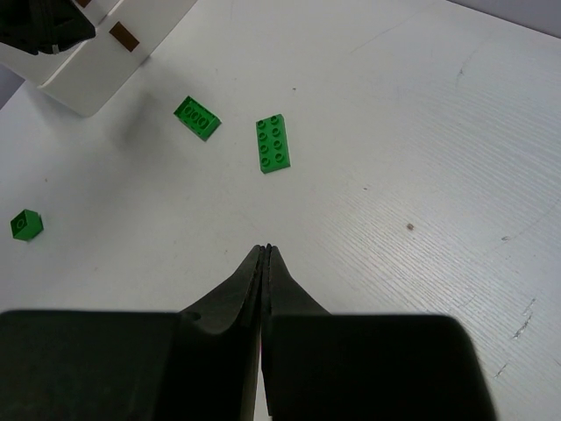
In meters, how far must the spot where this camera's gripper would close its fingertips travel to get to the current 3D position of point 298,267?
0.19

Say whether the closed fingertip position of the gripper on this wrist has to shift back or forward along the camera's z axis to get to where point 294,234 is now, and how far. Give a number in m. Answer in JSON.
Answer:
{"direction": "forward", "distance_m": 0.196}

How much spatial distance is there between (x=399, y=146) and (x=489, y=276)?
5.52 inches

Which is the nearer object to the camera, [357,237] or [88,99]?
[357,237]

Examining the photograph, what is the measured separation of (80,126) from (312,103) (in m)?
0.38

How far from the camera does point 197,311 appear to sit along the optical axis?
0.08 meters

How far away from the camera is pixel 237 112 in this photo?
42.1cm

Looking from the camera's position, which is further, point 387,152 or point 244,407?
point 387,152

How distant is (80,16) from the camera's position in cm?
36.7

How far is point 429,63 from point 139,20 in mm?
396

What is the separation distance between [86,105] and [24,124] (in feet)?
0.59

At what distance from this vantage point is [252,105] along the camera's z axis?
0.42 metres

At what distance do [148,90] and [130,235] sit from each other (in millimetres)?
218

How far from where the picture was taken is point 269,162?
0.37 meters

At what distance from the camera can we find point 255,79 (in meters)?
0.43

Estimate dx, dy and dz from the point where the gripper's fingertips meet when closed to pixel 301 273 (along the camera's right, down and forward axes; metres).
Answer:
(0.026, 0.039, 0.182)

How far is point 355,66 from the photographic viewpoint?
0.38 metres

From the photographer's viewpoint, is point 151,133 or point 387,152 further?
point 151,133

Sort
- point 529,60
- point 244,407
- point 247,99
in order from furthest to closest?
1. point 247,99
2. point 529,60
3. point 244,407

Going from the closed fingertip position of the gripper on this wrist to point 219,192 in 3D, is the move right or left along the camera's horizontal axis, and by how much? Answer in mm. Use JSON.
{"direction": "left", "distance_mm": 64}

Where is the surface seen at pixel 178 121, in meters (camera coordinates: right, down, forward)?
(-0.136, -0.125, 0.455)

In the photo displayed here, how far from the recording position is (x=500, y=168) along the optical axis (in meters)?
0.29

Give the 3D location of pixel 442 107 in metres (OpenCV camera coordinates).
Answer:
(0.155, -0.104, 0.328)

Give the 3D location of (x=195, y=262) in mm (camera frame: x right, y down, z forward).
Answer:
(-94, 52, 379)

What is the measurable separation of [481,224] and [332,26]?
283mm

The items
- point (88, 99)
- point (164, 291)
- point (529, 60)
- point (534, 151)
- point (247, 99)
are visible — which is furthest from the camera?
point (88, 99)

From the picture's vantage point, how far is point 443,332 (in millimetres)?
33
